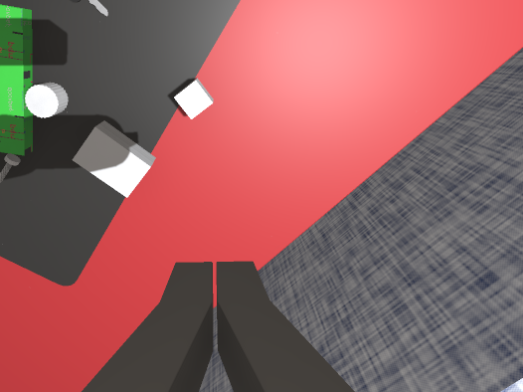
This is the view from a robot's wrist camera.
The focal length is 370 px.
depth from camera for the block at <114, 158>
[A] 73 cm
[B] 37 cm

B

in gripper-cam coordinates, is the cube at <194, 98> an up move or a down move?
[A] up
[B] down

A

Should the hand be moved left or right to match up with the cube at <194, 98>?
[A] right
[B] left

B

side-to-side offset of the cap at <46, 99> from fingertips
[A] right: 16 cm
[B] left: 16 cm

B

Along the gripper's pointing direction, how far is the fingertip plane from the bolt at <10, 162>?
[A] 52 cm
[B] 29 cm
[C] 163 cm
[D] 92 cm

B

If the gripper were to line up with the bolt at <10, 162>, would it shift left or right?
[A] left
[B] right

A

